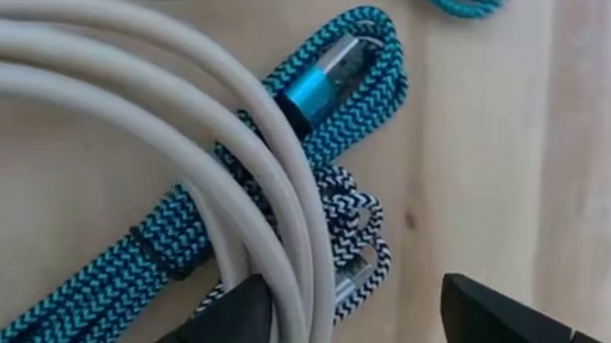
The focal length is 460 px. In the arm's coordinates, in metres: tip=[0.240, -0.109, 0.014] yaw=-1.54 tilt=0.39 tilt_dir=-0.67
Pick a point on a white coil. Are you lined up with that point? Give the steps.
White coil: at (280, 255)
Going straight down, the gripper lands at: (344, 283)
Offset right in the picture ~ -0.019 m
Offset up in the picture ~ 0.010 m
Picture right, in the arm's axes = (cos(yaw), sin(yaw)) = (cos(-1.54), sin(-1.54)) = (0.031, -1.000)
Picture up, in the arm's axes = (-sin(yaw), cos(yaw)) = (1.000, 0.031)
Move = offset right * picture right + offset up * picture up = -0.019 * (0.031, -1.000) + 0.010 * (1.000, 0.031) = (0.009, 0.019) m
New position = tip + move = (0.240, -0.109) + (0.009, 0.019) = (0.249, -0.090) m
Length of the move = sqrt(0.009**2 + 0.019**2) = 0.021 m
Lined up (within 0.02 m)? 0.021 >= 0.02, so no
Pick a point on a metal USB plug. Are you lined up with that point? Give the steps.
Metal USB plug: at (329, 72)
Going straight down, the gripper lands at: (344, 283)
Offset right in the picture ~ -0.003 m
Offset up in the picture ~ 0.054 m
Picture right, in the arm's axes = (cos(yaw), sin(yaw)) = (cos(-1.54), sin(-1.54)) = (0.031, -1.000)
Picture up, in the arm's axes = (-sin(yaw), cos(yaw)) = (1.000, 0.031)
Move = offset right * picture right + offset up * picture up = -0.003 * (0.031, -1.000) + 0.054 * (1.000, 0.031) = (0.054, 0.005) m
New position = tip + move = (0.240, -0.109) + (0.054, 0.005) = (0.294, -0.104) m
Length of the move = sqrt(0.054**2 + 0.005**2) = 0.054 m
Lined up (within 0.02 m)? 0.054 >= 0.02, so no
